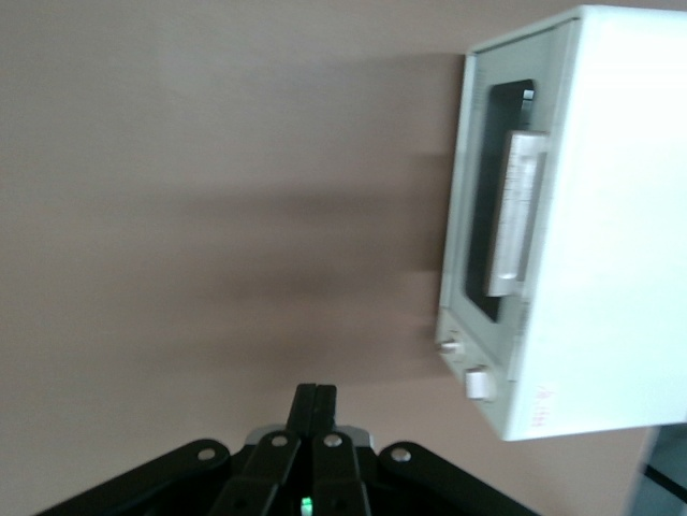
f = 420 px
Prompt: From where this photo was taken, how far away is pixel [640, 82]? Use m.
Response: 0.292 m

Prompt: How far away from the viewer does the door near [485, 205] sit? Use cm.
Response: 41.4 cm

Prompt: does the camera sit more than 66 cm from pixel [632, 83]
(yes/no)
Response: No

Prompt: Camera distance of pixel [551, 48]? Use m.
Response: 0.306 m

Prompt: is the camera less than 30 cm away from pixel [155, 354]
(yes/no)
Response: No

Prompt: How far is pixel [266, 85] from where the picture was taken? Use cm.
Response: 43.9 cm

